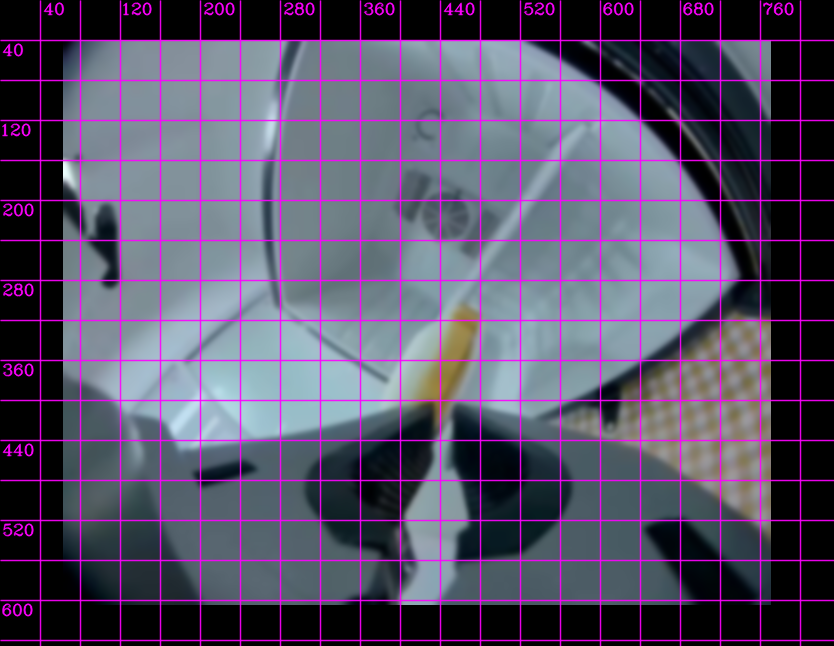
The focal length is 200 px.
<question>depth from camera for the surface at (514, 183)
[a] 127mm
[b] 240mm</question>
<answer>[b]</answer>
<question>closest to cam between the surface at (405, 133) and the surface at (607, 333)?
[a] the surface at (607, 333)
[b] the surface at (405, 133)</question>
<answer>[a]</answer>
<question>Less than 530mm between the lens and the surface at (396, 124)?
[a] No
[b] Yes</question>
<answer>[b]</answer>
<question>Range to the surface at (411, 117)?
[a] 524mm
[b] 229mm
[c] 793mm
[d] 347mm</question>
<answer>[b]</answer>
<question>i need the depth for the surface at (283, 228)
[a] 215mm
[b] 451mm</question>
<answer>[a]</answer>
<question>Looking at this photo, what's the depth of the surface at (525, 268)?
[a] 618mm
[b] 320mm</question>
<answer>[b]</answer>
